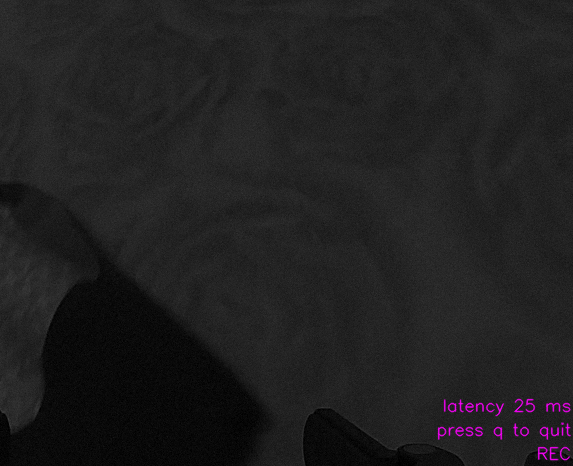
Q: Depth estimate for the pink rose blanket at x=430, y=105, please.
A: 10.7 inches
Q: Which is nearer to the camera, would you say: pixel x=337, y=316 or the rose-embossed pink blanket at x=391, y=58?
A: pixel x=337, y=316
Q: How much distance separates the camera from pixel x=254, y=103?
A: 11.8 inches
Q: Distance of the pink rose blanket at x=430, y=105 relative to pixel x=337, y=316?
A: 4.4 inches
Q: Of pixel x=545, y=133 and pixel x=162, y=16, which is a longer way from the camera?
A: pixel x=162, y=16
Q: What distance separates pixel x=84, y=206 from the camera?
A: 11.9 inches
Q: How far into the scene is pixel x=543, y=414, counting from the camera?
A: 7.8 inches
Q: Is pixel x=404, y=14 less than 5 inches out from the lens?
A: no
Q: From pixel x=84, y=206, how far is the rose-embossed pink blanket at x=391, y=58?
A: 7.0 inches
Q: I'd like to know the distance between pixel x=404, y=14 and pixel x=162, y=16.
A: 6.0 inches
